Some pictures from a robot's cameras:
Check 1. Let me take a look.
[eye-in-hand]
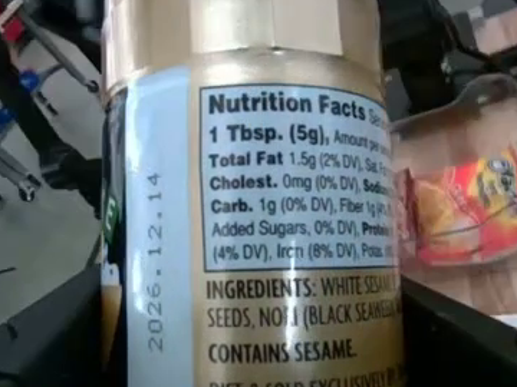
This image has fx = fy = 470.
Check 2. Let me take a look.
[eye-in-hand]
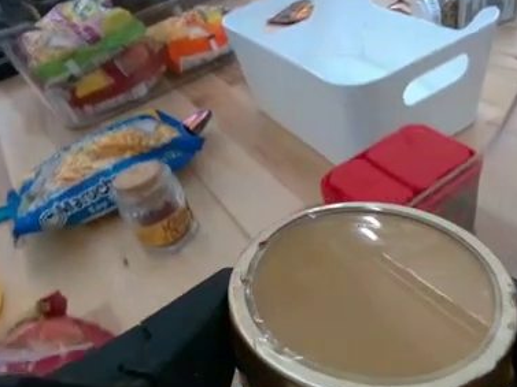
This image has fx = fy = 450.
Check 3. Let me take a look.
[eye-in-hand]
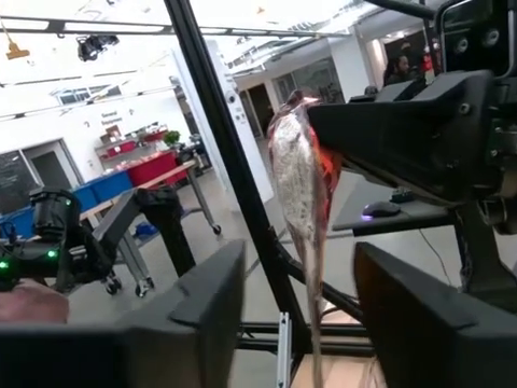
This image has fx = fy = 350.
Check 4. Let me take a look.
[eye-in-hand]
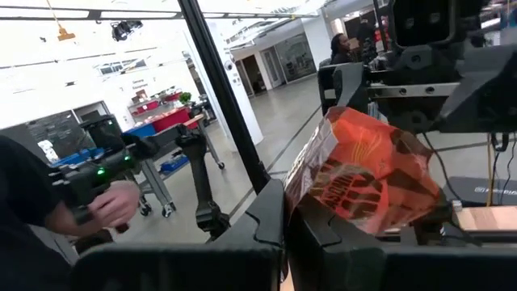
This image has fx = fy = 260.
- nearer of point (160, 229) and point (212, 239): point (212, 239)
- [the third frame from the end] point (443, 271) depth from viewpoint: 9.0 centimeters
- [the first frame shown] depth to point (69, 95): 419.4 centimeters
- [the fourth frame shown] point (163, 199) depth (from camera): 333.9 centimeters
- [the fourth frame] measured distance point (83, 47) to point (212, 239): 462.5 centimeters
